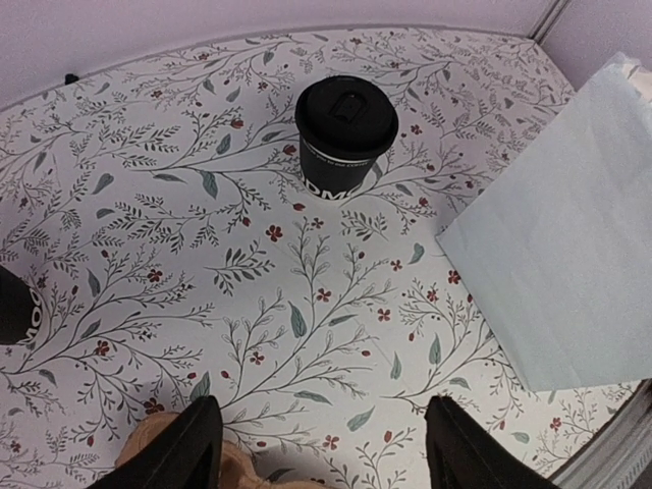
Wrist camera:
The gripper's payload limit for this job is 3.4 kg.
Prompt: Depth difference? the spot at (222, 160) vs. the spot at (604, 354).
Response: 16.6 centimetres

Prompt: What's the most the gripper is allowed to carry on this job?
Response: 3.4 kg

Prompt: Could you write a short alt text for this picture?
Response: A robot gripper reaches over a flower-patterned surface holding dark takeout cups and a pale paper item.

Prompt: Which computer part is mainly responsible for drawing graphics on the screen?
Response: The GPU, or graphics card

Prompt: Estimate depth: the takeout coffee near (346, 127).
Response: 26.2 centimetres

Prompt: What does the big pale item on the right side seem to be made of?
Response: It seems to be made of paper.

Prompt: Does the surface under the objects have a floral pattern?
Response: Yes, it is covered with leafy stems and small red flowers.

